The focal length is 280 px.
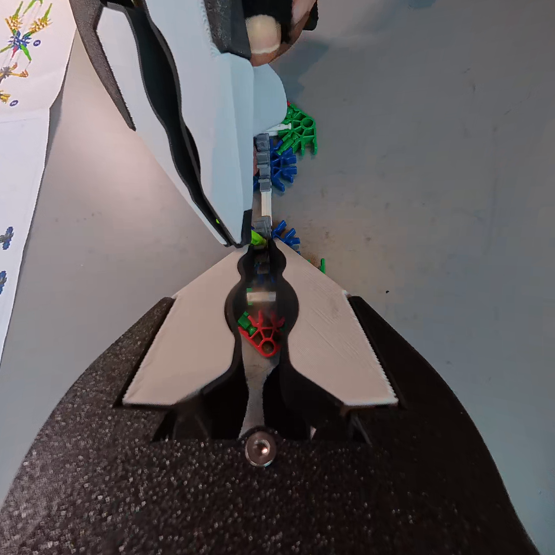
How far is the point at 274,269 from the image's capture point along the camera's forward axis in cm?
13.5

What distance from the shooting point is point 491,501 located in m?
0.051

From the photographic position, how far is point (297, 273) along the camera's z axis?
0.110 meters

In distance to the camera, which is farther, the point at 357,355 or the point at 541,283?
the point at 541,283

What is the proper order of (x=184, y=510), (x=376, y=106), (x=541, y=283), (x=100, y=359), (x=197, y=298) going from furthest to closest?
1. (x=376, y=106)
2. (x=541, y=283)
3. (x=197, y=298)
4. (x=100, y=359)
5. (x=184, y=510)

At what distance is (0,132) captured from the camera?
196 millimetres

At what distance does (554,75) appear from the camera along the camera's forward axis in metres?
0.175

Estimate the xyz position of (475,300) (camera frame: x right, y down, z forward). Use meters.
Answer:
(0.103, 0.012, 0.149)

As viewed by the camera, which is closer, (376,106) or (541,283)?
(541,283)

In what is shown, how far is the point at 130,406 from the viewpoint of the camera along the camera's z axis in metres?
0.062

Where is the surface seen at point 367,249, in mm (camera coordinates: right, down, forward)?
(51, -16, 159)

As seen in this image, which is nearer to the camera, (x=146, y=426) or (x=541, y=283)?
(x=146, y=426)

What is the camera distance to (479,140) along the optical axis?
0.169 meters

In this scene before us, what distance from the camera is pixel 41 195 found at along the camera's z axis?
0.599ft

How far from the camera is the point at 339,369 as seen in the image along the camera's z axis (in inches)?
2.87

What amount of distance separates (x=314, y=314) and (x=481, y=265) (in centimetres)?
11.7

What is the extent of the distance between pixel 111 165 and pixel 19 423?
16.6 cm

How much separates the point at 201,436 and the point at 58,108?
261mm

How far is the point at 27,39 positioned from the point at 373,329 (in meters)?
0.346

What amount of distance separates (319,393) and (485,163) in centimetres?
17.6

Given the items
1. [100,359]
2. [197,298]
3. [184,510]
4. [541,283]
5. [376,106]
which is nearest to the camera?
[184,510]

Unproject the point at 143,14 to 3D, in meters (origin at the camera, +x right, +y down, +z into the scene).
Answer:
(-0.050, -0.098, 0.099)

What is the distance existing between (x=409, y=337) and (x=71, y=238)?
212mm
